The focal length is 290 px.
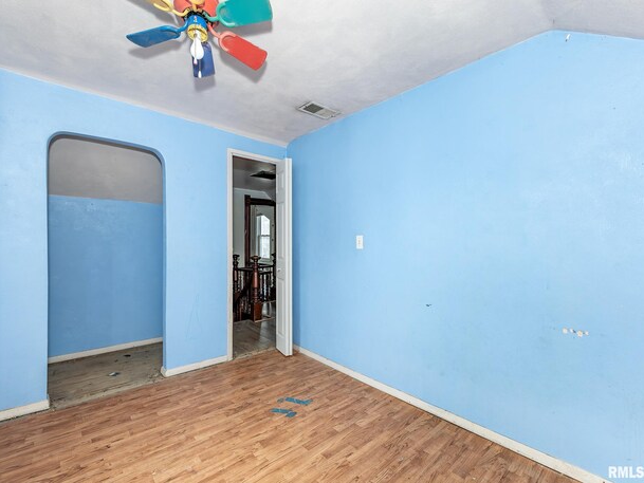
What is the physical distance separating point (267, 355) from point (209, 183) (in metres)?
2.21

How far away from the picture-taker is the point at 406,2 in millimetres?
1617

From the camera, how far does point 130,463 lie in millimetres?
1842

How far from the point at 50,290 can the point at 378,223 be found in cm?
390

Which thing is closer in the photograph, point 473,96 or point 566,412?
point 566,412

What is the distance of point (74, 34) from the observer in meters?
1.89

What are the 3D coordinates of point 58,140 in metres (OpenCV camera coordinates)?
(-2.84, -1.10, 3.10)

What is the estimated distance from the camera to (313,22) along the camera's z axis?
5.80 ft

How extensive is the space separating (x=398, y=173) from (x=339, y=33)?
49.3 inches

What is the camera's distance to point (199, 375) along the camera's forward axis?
3.08 metres

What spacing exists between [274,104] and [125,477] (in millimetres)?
3068

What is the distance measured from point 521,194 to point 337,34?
5.32 ft

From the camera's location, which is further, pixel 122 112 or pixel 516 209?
pixel 122 112

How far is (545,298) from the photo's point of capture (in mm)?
1874

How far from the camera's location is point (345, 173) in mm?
3219

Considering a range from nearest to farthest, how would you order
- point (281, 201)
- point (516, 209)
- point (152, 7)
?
point (152, 7)
point (516, 209)
point (281, 201)

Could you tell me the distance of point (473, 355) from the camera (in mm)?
2195

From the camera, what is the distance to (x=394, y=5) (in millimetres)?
1642

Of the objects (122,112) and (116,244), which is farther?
(116,244)

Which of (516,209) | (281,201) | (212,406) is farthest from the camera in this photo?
(281,201)

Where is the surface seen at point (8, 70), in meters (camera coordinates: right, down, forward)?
(-2.49, -1.36, 2.28)

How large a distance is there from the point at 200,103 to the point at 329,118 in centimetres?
134

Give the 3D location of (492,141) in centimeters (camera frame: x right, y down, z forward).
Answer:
(124, -73, 212)
